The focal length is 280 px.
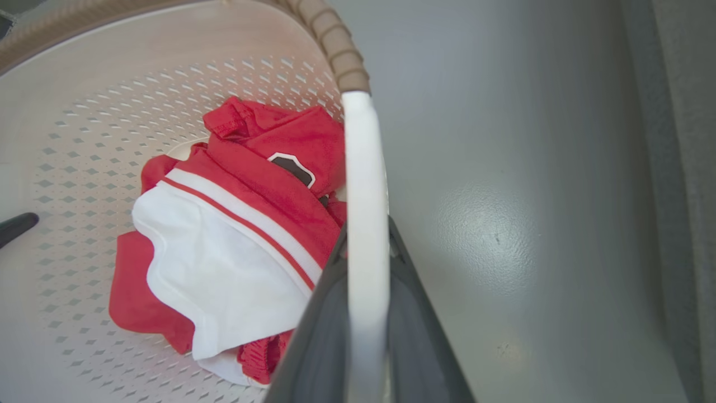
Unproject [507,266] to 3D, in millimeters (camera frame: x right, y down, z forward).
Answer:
(128, 55, 230)

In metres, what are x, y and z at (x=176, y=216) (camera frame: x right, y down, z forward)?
(-0.108, 0.009, 0.160)

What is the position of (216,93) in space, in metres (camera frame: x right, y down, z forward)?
(-0.097, -0.075, 0.186)

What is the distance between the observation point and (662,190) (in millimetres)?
190

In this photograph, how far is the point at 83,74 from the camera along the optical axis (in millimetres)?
160

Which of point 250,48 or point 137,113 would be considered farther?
point 137,113

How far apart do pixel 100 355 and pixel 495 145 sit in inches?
13.58

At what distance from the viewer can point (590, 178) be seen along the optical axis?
21.6 centimetres

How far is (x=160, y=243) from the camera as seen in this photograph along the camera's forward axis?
0.166 metres

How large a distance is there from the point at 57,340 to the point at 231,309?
13.8 cm

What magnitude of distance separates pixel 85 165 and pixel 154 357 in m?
0.151

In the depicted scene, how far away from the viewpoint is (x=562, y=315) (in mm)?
215

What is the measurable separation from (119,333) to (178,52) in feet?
0.667

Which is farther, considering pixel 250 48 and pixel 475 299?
pixel 475 299

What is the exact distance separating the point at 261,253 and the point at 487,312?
195 millimetres

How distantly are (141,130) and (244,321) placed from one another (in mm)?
169

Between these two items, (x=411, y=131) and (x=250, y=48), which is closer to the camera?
(x=250, y=48)

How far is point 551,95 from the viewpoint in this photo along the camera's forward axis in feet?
0.745

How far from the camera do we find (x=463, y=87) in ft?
0.809

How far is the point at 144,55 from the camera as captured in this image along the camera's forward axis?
0.518ft

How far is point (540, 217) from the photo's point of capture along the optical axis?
22.5cm
